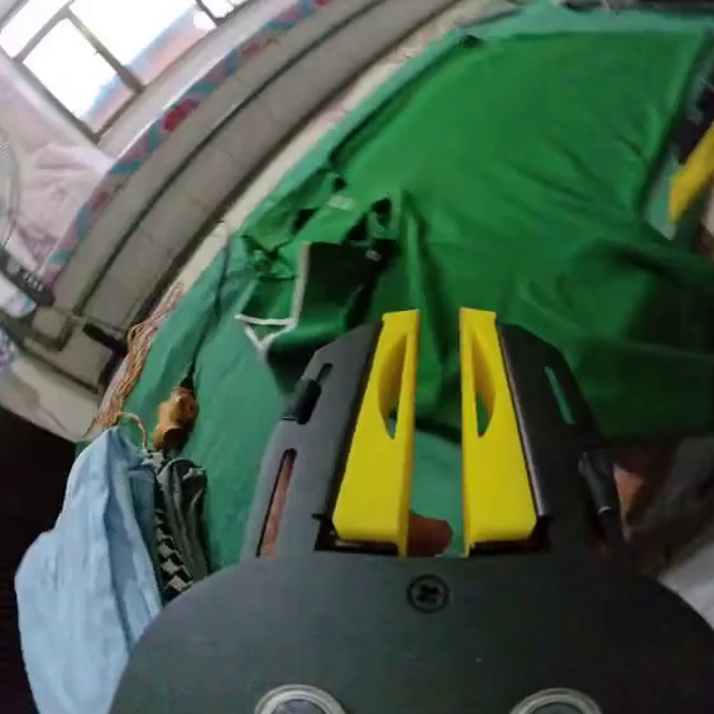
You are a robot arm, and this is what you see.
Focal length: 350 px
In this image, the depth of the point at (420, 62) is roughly 73.4 cm.
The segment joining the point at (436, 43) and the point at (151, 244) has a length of 136.0 cm.
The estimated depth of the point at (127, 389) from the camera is 82.9 cm.
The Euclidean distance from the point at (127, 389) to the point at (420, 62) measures 113.4 cm.
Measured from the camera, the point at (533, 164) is 37.2 cm away.
